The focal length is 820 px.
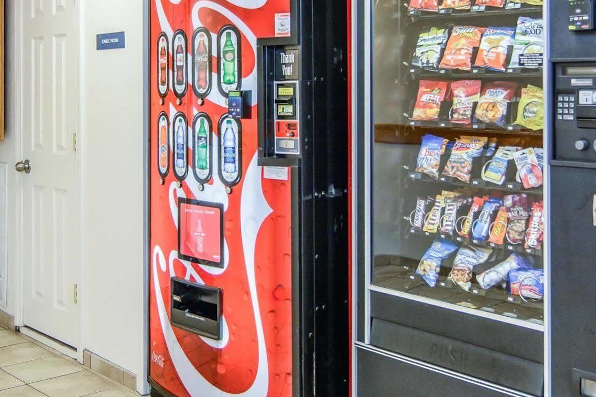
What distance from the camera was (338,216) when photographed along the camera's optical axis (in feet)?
10.8

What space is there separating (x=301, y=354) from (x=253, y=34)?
126cm

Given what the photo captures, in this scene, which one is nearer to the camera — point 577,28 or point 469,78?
point 577,28

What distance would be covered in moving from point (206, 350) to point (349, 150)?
1.04 metres

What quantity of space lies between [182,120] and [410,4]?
1.15 metres

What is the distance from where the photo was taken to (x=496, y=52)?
8.76ft

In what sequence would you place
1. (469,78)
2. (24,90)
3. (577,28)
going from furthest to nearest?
(24,90), (469,78), (577,28)

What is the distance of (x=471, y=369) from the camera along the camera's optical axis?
110 inches

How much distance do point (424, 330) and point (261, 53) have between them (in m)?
1.21

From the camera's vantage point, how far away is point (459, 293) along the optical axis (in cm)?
295

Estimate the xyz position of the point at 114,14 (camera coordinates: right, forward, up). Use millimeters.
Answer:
(-912, 4012, 909)

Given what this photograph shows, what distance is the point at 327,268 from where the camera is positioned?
10.7ft

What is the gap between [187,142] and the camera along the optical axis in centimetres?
350

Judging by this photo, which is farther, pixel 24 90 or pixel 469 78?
pixel 24 90

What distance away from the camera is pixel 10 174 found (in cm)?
501

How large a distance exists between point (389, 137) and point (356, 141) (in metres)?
0.13

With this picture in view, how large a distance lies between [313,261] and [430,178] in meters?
0.58

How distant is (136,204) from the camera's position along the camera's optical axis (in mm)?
3968

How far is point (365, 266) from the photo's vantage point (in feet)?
10.3

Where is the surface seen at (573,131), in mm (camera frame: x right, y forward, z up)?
(821, 2438, 200)

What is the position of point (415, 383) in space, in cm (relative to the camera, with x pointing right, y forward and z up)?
(42, 301, -66)

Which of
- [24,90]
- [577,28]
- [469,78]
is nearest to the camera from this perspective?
[577,28]

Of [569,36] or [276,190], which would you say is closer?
[569,36]
